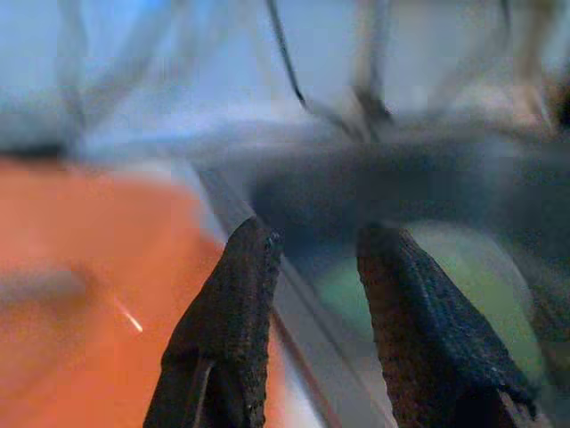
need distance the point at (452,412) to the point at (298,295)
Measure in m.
Approx. 0.167 metres
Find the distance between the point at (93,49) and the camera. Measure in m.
Approx. 0.408 metres
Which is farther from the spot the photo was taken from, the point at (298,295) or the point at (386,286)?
The point at (298,295)
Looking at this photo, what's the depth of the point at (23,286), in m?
Approx. 0.204 metres
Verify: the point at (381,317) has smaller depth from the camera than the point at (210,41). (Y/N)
Y
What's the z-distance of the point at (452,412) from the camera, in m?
Approx. 0.057 metres
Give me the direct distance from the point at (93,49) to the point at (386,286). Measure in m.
Approx. 0.463 metres
